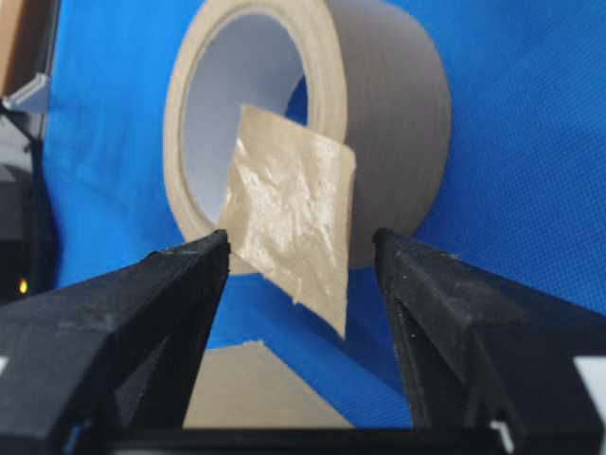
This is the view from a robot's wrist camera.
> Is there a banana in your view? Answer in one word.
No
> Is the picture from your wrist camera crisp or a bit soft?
A bit soft
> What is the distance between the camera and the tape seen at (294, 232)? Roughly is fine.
176 mm
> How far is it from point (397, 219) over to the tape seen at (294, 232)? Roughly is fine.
38 mm
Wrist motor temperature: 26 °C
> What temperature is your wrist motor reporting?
26 °C
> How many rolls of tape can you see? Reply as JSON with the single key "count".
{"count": 1}
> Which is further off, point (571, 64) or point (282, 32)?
Point (282, 32)
